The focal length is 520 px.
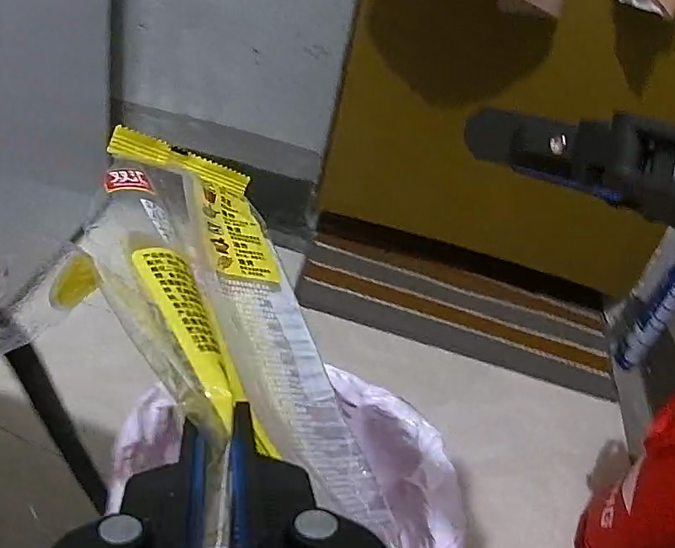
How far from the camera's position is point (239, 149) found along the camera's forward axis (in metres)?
1.043

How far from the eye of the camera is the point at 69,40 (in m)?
0.703

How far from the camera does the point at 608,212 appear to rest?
96.5 cm

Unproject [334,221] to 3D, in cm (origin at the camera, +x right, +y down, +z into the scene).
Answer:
(-0.5, -11.4, 113.4)

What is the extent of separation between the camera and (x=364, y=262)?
1087 millimetres

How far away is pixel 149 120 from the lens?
1.021 meters

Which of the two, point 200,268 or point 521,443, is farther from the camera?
point 521,443

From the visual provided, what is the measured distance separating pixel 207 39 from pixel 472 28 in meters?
0.494

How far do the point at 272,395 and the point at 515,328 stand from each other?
39.88 inches

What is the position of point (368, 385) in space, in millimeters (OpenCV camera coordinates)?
(30, 101, 469)

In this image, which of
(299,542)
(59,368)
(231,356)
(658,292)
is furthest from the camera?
(658,292)

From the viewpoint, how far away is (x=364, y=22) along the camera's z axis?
79.6 cm

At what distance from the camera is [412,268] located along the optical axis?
1113 mm

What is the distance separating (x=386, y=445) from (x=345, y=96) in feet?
2.072

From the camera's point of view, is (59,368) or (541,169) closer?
(541,169)

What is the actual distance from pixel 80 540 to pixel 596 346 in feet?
3.988

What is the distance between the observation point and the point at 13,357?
23.4cm

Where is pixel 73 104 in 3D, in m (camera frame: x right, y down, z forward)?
(-0.442, -0.306, 0.786)

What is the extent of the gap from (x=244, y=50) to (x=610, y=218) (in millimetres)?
801

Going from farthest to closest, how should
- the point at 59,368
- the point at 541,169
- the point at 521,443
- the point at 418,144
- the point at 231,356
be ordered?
the point at 418,144, the point at 521,443, the point at 59,368, the point at 541,169, the point at 231,356

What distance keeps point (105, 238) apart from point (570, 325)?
3.801ft

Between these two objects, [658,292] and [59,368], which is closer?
[59,368]

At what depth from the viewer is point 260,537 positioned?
0.075m
